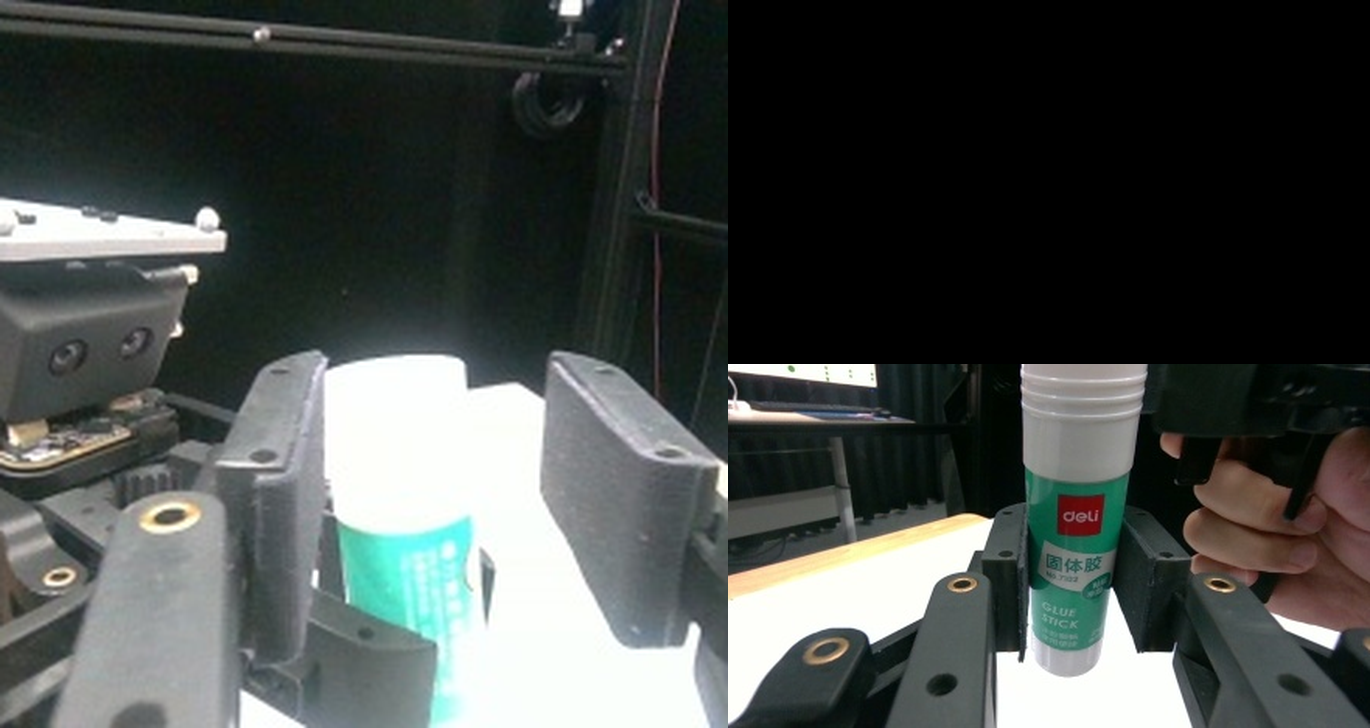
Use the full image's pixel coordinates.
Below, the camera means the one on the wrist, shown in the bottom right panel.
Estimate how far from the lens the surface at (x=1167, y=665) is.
Around 28.6 cm.

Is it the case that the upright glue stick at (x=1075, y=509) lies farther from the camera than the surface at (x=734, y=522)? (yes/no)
No.

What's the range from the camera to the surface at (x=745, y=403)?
Around 109.4 cm.

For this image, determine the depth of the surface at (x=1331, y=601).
Around 16.1 cm.

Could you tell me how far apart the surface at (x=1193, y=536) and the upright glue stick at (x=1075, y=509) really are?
Around 10.3 cm.

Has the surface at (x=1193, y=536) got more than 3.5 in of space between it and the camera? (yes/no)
Yes.

